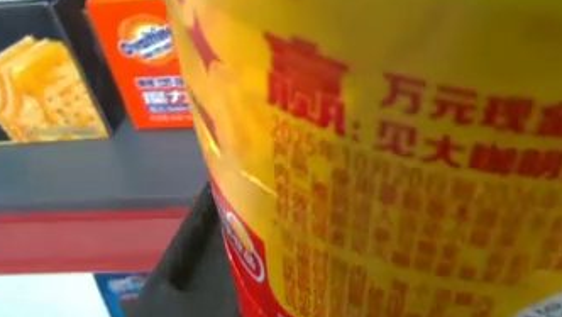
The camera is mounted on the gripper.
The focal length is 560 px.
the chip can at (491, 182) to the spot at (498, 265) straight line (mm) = 11
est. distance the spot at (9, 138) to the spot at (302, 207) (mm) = 401
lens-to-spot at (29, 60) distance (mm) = 364
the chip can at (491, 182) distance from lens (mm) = 44
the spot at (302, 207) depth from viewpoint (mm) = 55
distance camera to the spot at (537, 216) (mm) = 45
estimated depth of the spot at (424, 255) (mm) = 51
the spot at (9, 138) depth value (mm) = 408
